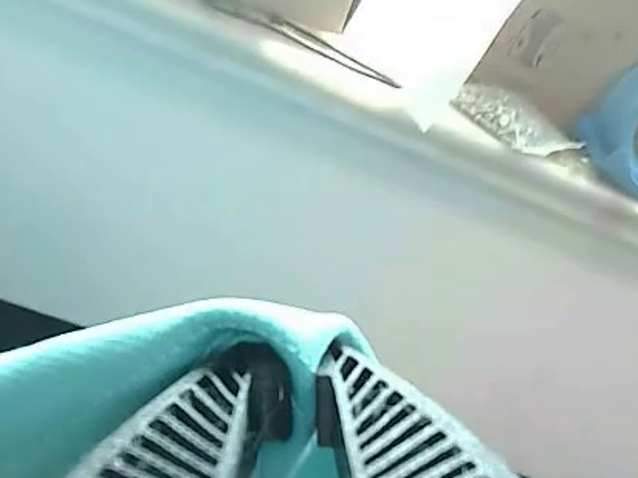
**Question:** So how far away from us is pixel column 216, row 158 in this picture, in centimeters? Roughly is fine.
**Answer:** Around 48 cm.

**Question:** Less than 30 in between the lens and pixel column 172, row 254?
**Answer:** Yes.

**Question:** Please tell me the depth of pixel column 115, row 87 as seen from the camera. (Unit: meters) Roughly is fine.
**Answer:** 0.46 m or so.

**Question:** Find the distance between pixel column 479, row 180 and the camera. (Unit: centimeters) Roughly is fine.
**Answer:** Roughly 48 cm.

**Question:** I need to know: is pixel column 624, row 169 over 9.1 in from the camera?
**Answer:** Yes.

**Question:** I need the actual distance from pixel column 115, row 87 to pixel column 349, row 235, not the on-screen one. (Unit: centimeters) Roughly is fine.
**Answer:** Around 19 cm, point to point.

